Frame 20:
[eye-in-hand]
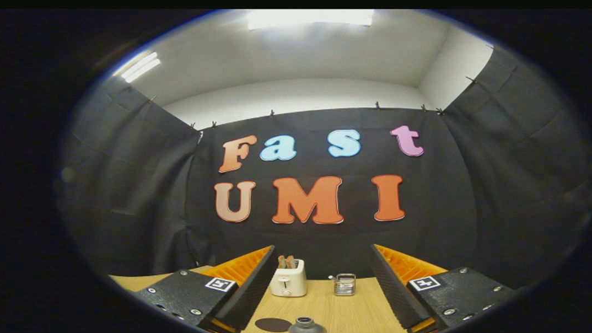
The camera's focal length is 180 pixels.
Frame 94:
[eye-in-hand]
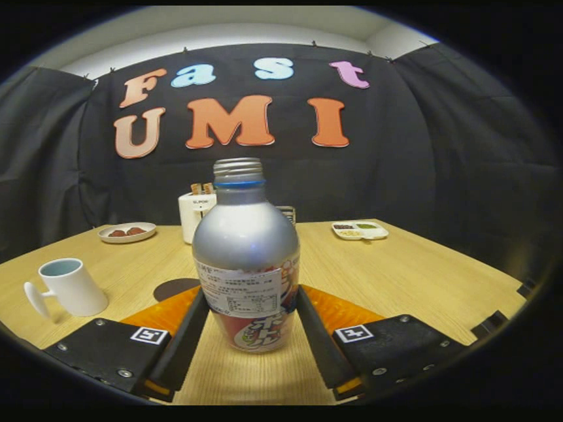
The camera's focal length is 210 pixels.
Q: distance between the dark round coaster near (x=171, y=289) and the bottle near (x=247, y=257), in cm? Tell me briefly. About 25.8 cm.
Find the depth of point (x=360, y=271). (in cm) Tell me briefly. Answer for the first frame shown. Roughly 73.5 cm from the viewpoint.
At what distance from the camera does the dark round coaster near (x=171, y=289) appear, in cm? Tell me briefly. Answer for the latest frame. Estimated at 27.8 cm.
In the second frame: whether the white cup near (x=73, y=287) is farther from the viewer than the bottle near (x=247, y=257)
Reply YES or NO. YES.
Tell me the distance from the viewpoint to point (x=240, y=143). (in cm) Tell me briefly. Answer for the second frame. Point (x=240, y=143) sits about 86.1 cm away.
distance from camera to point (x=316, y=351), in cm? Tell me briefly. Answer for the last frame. I'd estimate 8.6 cm.
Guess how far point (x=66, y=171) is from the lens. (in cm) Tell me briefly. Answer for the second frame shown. 61.5 cm, roughly.
